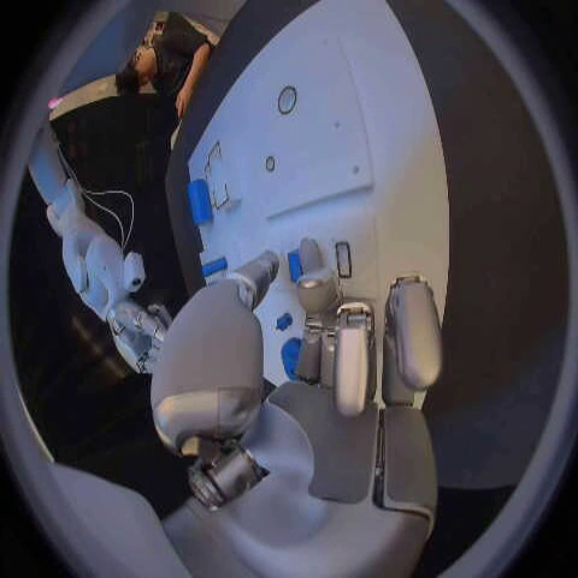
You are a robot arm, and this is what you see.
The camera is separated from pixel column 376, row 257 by 11.4 centimeters.
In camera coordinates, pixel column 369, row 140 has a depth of 9.1 centimeters.
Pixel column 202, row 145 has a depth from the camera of 22.5 centimeters.
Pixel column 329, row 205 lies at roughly 12.5 centimeters from the camera.
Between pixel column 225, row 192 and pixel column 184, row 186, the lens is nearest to pixel column 225, row 192.
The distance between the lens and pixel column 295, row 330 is 20.5 centimeters.
